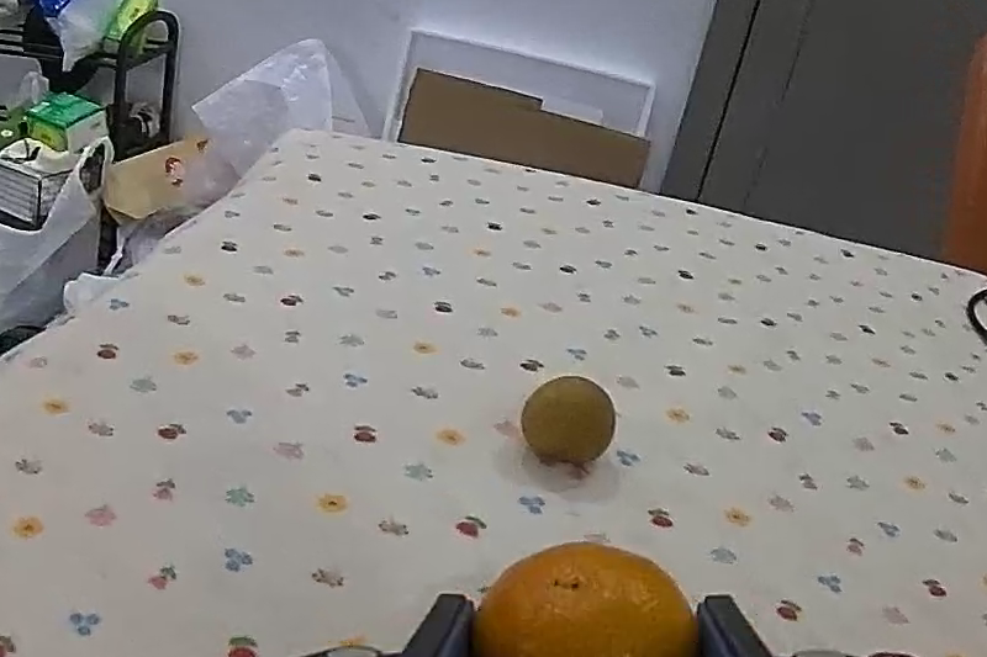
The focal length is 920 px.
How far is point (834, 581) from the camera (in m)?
0.262
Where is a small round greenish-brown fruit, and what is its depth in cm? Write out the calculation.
Location: (569, 413)
Endpoints: (522, 414), (614, 424)
Apparent size = sqrt((614 - 522)**2 + (424 - 414)**2) = 93 px
Physical size ~ 2.7 cm
Depth = focal length * physical size / apparent size = 920 * 2.7 / 93 = 26.7 cm
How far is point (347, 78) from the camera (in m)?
1.626
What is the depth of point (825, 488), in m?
0.303
